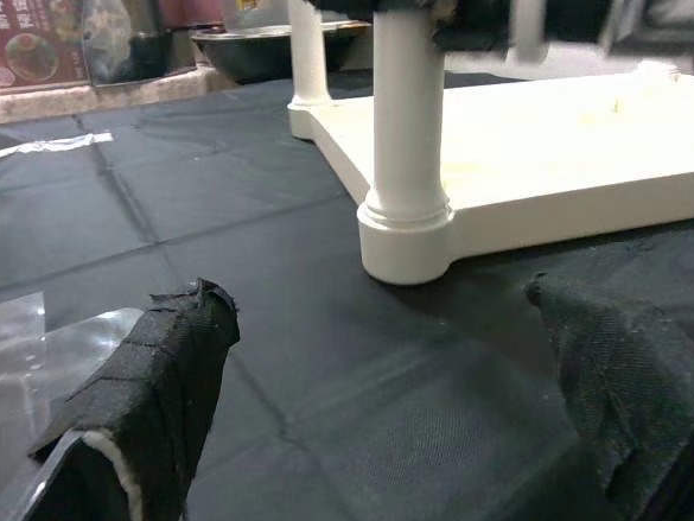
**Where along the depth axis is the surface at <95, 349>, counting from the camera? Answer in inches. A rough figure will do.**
9 in

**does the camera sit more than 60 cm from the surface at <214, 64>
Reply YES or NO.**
YES

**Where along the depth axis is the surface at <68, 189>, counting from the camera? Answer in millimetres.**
441 mm

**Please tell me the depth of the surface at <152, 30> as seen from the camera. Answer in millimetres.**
1108 mm

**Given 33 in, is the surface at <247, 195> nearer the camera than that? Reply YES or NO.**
YES

